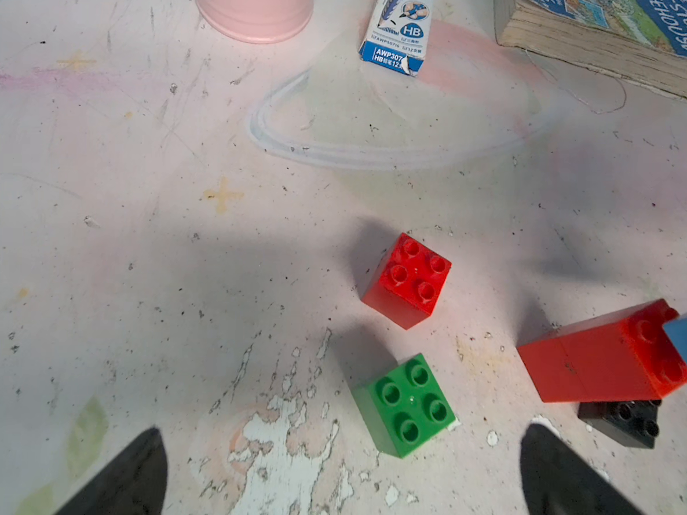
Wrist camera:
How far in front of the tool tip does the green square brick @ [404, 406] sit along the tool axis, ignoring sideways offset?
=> 6.0cm.
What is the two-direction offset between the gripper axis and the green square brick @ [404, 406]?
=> 2.8cm to the right / 6.9cm down.
